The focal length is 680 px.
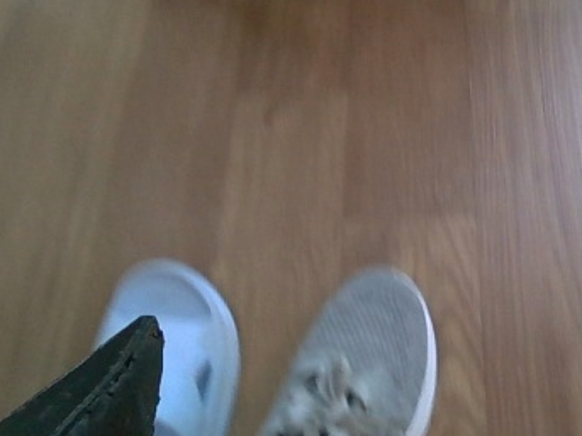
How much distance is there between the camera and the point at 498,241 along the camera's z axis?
51.6 centimetres

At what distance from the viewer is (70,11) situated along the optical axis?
2.444 ft

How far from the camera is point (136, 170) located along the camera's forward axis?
0.629 meters

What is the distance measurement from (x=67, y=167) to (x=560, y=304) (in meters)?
0.449

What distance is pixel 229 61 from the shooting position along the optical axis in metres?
0.662

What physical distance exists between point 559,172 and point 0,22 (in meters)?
0.600

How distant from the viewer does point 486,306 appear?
495mm

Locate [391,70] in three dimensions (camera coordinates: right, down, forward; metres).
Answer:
(0.092, -0.137, 0.614)

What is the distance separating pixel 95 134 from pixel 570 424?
0.482 m

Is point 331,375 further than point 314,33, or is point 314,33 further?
point 314,33

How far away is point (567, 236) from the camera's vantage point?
505 mm

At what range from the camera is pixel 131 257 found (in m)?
0.591

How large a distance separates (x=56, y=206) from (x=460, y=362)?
1.244 ft

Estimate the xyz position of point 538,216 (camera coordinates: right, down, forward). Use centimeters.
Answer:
(19.7, -0.1, 51.8)

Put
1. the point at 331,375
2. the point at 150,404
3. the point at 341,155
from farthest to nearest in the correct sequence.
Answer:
the point at 341,155 → the point at 331,375 → the point at 150,404

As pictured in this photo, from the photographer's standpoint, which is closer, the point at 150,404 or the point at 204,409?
the point at 150,404

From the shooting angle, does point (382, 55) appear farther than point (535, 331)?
Yes

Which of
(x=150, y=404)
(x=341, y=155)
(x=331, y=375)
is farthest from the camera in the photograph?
(x=341, y=155)

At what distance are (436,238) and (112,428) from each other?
0.463 m

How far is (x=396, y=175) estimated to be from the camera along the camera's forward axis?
1.848ft

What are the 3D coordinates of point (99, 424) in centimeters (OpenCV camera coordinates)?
(-2.2, 2.4, 8.4)

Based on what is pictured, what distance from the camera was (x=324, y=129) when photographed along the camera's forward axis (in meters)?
0.602

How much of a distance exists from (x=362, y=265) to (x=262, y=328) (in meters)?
0.091
